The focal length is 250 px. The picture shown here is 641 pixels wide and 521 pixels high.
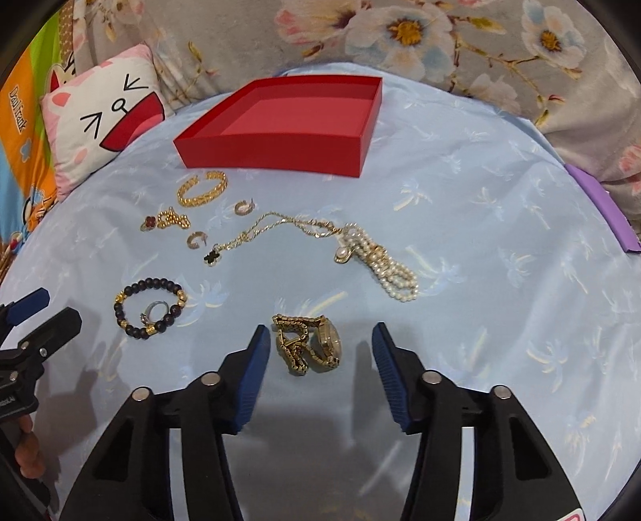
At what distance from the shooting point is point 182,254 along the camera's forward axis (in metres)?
0.187

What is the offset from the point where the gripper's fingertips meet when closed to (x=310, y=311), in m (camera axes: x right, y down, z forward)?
(-0.008, -0.010, 0.023)

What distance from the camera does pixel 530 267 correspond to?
0.162 meters

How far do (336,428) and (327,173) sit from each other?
22.7 cm

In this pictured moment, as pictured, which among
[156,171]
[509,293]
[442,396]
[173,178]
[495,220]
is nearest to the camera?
[442,396]

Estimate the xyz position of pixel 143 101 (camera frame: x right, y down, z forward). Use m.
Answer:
(-0.429, -0.404, 0.374)

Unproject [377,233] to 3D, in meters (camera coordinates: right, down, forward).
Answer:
(0.044, -0.028, 0.191)

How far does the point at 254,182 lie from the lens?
24.4 cm

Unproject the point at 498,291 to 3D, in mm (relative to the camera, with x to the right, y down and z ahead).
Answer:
(133, 16, 152)

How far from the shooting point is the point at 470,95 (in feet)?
1.182

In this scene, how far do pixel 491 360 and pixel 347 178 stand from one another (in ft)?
0.680

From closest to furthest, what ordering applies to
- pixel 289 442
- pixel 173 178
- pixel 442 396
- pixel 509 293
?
pixel 442 396 < pixel 289 442 < pixel 509 293 < pixel 173 178

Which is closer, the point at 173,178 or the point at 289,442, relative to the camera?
the point at 289,442

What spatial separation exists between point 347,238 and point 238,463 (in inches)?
6.50

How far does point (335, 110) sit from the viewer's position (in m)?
0.340

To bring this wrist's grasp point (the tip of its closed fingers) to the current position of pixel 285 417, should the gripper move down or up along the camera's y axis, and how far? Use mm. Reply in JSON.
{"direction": "down", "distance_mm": 41}

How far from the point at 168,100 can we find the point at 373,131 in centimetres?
62.4

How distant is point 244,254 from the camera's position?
18.3 cm

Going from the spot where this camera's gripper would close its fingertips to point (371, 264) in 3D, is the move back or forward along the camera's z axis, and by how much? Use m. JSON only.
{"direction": "forward", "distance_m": 0.035}

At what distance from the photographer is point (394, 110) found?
33.3 centimetres

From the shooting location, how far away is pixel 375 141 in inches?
11.36

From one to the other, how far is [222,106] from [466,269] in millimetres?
404

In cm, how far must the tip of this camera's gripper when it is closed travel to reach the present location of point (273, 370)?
3.5

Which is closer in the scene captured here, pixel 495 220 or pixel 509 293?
pixel 509 293

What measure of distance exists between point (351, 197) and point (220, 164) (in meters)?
0.170

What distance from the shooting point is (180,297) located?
15.5cm

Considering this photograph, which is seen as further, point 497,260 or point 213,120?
point 213,120
